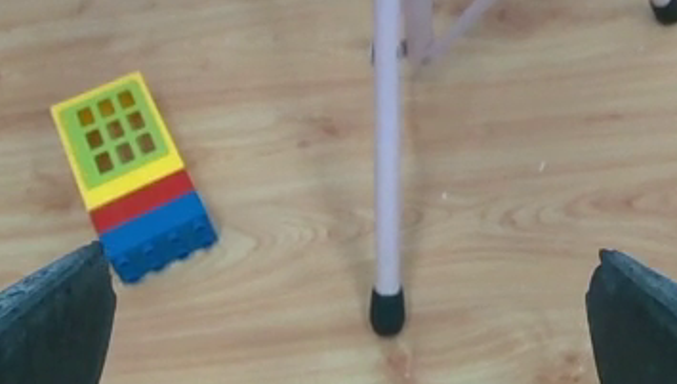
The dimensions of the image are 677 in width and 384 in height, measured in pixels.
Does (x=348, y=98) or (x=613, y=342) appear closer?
(x=613, y=342)

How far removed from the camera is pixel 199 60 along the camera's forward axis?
2.000ft

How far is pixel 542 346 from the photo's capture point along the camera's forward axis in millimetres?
446

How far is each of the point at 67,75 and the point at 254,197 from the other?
0.195m

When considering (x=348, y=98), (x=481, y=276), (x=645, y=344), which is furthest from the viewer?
(x=348, y=98)

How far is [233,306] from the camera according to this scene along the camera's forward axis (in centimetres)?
48.5

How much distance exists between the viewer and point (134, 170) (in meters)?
0.513

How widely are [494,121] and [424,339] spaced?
0.161 meters

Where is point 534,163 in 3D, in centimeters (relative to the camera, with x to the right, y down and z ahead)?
(12.4, -1.8, 51.6)

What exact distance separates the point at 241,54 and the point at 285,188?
5.14 inches

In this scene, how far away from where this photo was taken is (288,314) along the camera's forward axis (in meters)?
0.478

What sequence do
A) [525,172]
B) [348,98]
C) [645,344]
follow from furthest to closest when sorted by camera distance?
[348,98] → [525,172] → [645,344]

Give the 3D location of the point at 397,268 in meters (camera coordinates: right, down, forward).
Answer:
(0.032, 0.041, 0.443)

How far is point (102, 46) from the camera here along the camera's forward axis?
0.631 metres

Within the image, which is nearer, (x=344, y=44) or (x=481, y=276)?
(x=481, y=276)

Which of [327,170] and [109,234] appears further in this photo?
[327,170]

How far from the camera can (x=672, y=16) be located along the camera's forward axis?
1.841 feet

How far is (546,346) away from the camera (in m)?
0.446

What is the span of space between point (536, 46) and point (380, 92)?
0.214m

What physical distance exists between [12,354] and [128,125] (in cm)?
44.3

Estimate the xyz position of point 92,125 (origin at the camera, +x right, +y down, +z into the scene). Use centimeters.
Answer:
(-16.0, -4.4, 53.9)

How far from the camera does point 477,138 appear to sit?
21.02 inches

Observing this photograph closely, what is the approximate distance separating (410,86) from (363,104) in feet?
0.116
